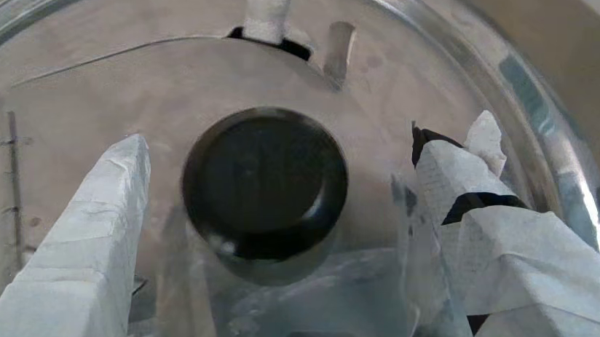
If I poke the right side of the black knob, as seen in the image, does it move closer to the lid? yes
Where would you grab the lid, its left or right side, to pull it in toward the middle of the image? right
